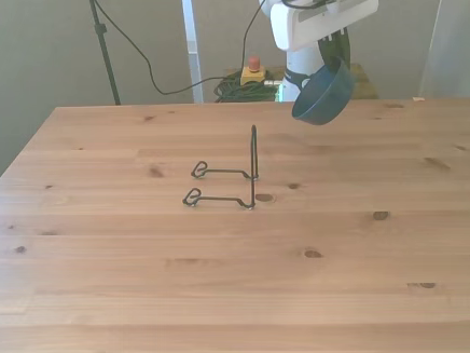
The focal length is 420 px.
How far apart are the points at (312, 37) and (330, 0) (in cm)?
6.6
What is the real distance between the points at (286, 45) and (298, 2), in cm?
6.5
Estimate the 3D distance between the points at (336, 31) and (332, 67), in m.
0.06
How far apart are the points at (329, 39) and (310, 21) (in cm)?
5.3
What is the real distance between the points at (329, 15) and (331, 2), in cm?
2.1
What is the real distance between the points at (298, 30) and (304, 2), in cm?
4.2
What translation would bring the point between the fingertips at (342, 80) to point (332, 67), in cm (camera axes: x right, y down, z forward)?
-2.0, -2.0, -1.7
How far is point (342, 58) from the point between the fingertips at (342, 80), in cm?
4.1
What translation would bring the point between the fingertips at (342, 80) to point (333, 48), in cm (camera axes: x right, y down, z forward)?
-2.4, -4.8, -4.0
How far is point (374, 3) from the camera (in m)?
0.71
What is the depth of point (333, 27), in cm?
67.7
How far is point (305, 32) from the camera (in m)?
0.65
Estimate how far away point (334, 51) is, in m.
0.70
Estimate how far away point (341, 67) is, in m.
0.71
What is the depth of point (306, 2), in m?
0.64
